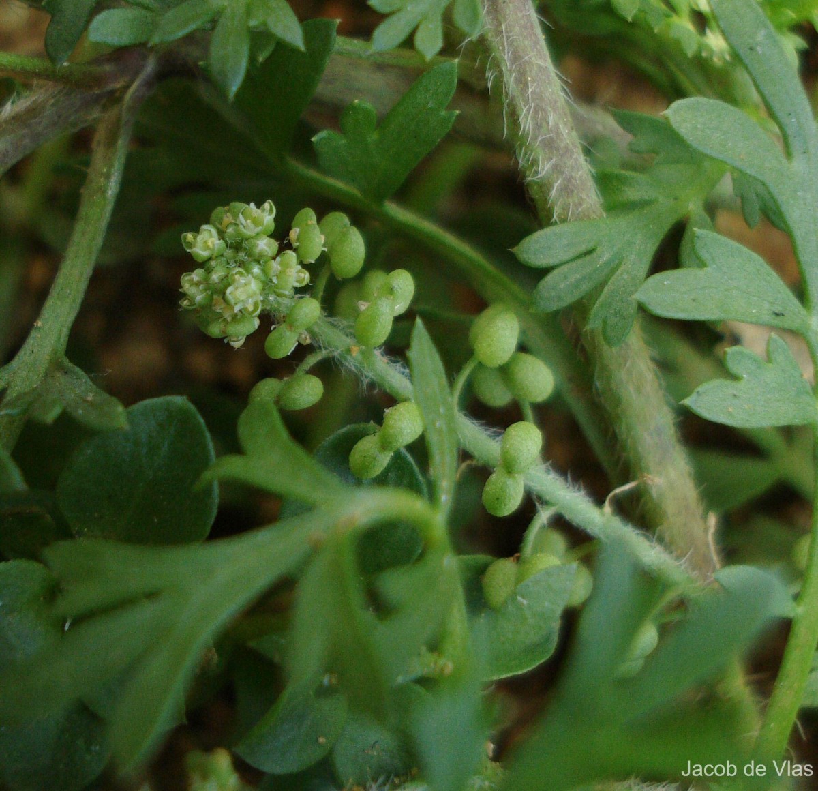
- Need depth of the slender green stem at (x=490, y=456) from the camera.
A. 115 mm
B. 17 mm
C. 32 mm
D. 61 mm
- C. 32 mm
